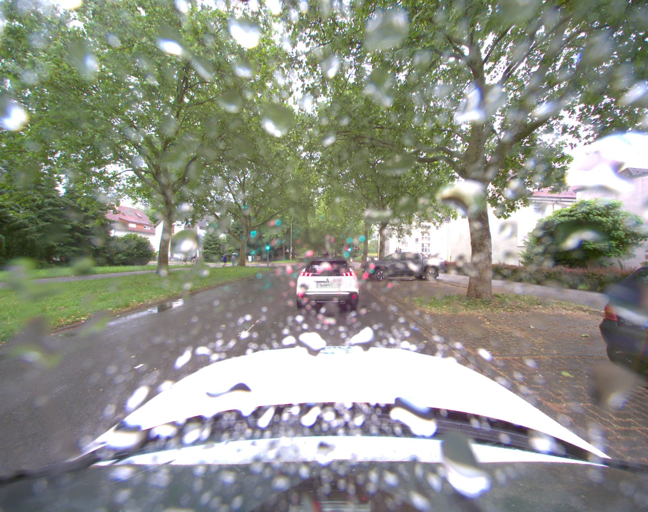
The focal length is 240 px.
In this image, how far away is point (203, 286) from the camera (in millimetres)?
11149

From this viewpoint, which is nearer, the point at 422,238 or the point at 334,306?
the point at 334,306

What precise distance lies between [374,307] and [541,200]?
24275 mm

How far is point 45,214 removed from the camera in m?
21.1

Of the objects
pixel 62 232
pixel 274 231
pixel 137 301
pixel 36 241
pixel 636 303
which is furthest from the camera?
pixel 274 231

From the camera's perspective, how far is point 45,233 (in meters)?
21.5

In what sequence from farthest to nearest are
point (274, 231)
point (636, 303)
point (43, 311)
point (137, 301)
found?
point (274, 231)
point (137, 301)
point (43, 311)
point (636, 303)

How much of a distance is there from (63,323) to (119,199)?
17973mm

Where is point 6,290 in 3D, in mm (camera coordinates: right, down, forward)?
(-10764, 1176, 8097)

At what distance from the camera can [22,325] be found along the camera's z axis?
15.2ft

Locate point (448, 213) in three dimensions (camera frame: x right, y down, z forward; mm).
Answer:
(9805, -3339, 19804)

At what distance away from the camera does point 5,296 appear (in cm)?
731

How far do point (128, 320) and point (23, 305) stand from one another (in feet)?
7.53

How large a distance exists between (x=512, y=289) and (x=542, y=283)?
3.81m

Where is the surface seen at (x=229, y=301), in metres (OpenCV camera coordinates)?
(-3.37, 1.58, 8.30)

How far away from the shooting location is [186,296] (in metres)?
9.65

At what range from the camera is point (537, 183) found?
10253mm

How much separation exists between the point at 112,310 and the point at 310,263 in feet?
17.6

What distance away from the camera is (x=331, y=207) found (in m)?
30.8

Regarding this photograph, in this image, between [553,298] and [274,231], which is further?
[274,231]

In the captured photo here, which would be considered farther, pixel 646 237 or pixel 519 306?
pixel 646 237

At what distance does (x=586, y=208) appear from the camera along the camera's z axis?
12.2 metres

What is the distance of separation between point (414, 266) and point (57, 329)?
591 inches
